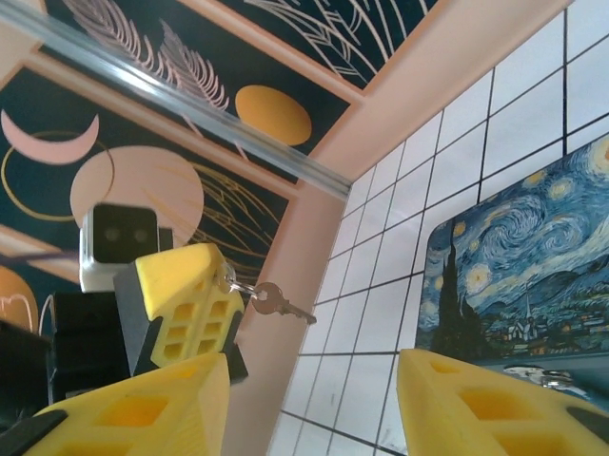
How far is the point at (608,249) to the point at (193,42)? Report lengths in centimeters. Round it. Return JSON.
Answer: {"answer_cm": 73}
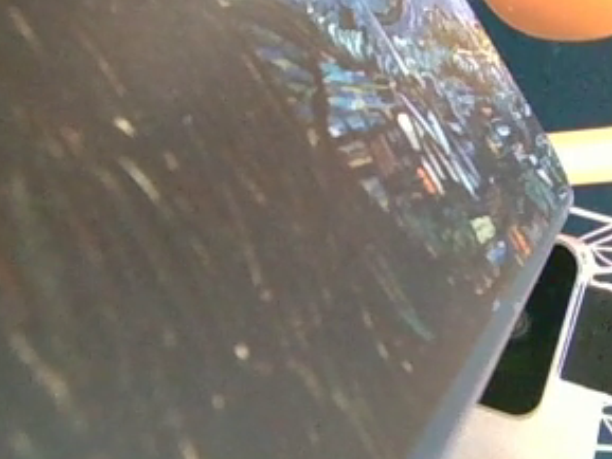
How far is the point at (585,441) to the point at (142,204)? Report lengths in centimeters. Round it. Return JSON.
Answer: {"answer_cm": 17}
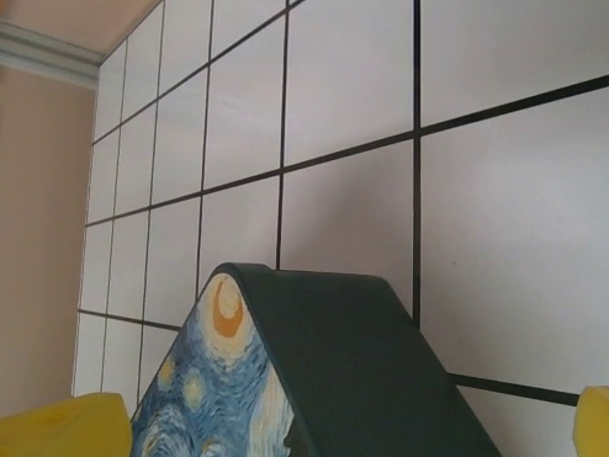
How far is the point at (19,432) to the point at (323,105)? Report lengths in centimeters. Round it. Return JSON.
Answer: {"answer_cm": 21}
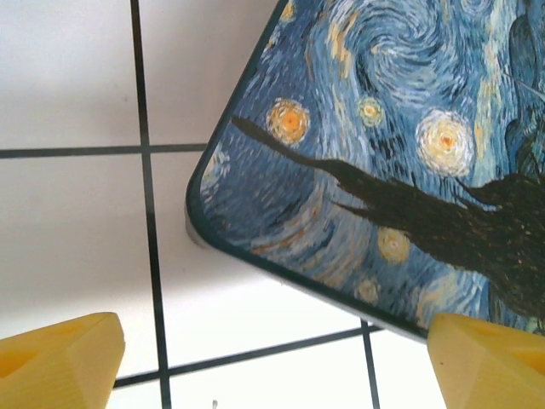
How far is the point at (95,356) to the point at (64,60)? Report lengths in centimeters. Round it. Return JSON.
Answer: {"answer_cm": 13}
